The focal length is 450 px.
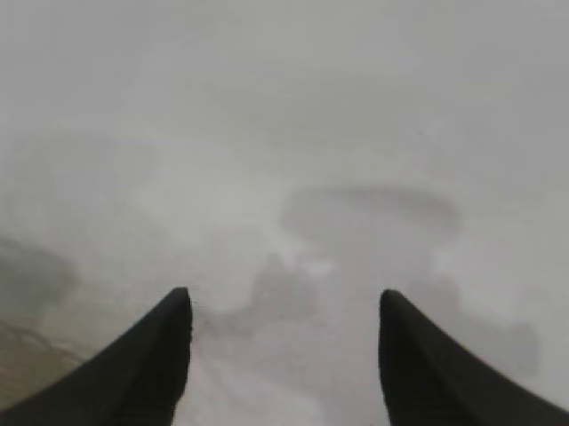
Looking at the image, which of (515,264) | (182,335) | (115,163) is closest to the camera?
(182,335)

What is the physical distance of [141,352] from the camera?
8.7cm

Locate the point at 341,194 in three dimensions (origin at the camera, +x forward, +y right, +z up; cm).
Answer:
(24.8, 3.0, 0.5)

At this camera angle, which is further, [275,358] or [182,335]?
[275,358]

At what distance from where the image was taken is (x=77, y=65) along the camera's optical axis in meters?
0.29

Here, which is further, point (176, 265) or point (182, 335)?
point (176, 265)

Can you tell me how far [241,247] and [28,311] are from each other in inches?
5.40

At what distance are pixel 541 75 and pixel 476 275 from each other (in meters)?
0.11

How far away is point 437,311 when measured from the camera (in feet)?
0.76

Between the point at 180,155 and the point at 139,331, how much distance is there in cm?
18.7

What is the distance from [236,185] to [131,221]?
0.220 ft

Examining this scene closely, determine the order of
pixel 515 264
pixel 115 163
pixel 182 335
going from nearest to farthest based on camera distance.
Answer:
pixel 182 335 < pixel 515 264 < pixel 115 163

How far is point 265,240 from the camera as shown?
0.25 m

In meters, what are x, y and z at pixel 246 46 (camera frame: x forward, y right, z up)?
(0.272, -0.024, 0.094)

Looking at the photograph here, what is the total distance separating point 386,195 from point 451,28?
0.322ft

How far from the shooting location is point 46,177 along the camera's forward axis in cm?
28.7

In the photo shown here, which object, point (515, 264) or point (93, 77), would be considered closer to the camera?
point (515, 264)

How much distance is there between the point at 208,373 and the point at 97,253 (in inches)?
3.81

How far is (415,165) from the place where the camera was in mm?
243

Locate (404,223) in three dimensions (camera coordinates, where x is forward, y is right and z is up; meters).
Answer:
(0.240, 0.062, -0.010)

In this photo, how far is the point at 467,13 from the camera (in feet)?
0.82

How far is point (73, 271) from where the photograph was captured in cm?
27.4

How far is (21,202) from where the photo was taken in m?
0.29
